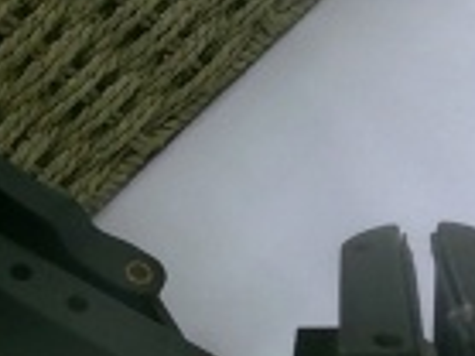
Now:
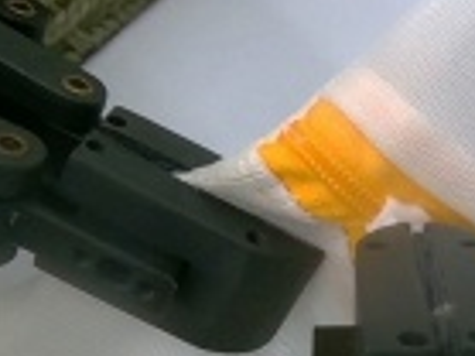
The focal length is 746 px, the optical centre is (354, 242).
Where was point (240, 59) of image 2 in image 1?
[311, 168]
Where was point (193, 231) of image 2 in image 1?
out of view
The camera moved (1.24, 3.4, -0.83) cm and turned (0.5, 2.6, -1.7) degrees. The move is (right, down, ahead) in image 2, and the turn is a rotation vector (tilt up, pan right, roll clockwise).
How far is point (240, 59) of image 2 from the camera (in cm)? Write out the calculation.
Same point in image 1: (311, 168)
Lens distortion: small
With the camera's turn undone = (311, 168) rotated by (-0.5, -2.6, 1.7) degrees = (279, 173)
Parallax in y = 173 - 59 = 114 px
Pixels from centre = 173 - 242 = -69 px
Depth = (focal length * move down - pixels from centre * move ahead) / parallax = (746 * 3.4 - (-69) * (-0.83)) / 114 = (2536.4 - 57.27) / 114 = 2479.13 / 114 = 21.7 cm
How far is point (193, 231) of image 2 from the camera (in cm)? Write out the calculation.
Same point in image 1: out of view, so can't triangulate
Depth by eye ≈ 13.1 cm
